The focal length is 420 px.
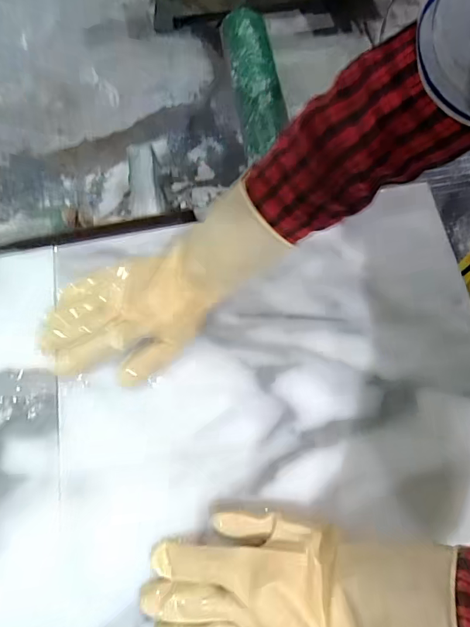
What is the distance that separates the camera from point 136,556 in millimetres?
427

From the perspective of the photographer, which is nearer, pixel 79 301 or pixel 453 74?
pixel 453 74

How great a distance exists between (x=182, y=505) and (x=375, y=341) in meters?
0.251

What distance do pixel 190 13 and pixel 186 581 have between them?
169.6cm

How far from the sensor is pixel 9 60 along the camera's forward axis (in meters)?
1.617

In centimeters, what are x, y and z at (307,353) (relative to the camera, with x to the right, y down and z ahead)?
(8.2, 4.0, 45.2)

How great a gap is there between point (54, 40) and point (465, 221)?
1.627m

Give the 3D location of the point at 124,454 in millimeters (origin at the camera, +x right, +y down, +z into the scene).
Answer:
(-102, 133, 448)

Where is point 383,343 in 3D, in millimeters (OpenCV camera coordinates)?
(167, 31, 446)

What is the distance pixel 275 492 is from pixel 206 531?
2.77 inches

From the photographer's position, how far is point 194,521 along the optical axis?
16.76 inches

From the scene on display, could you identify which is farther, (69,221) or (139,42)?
(139,42)

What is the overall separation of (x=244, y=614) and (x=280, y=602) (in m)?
0.046

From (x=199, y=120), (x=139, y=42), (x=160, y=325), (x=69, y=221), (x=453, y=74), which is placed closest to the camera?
(x=453, y=74)

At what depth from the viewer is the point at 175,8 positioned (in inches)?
55.35

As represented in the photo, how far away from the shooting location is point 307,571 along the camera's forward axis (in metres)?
0.361

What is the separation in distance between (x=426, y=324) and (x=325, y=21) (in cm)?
163.5

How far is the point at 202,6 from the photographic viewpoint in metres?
1.433

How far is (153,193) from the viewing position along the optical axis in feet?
1.872

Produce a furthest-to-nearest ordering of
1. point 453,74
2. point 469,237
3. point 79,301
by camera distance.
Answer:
point 469,237
point 79,301
point 453,74

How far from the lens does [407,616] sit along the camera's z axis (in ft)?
0.954

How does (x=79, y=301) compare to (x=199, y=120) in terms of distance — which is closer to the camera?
(x=79, y=301)

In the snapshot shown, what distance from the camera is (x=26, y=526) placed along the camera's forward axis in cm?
44.3
